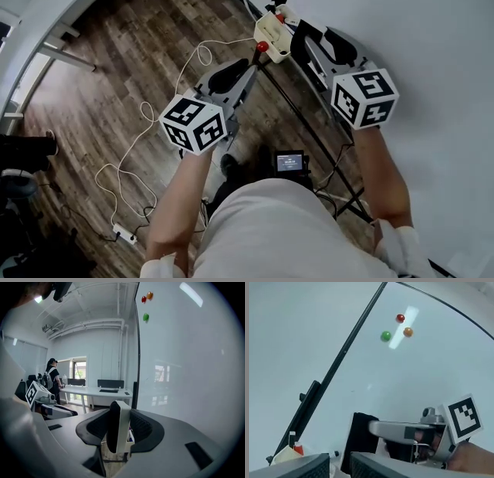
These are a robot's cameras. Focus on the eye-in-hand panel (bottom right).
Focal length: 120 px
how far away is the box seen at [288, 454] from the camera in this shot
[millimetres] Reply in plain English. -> The distance between the lens and the box seen at [288, 454] is 195 mm.
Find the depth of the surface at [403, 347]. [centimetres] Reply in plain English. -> Measured from the camera, the surface at [403, 347] is 39.8 cm away.
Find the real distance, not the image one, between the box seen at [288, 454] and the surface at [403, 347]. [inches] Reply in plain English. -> Between the box seen at [288, 454] and the surface at [403, 347], the distance is 16.6 in.
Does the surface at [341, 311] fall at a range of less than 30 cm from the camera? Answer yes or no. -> No.
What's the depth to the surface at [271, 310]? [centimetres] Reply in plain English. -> From the lens, the surface at [271, 310] is about 38.5 cm away.
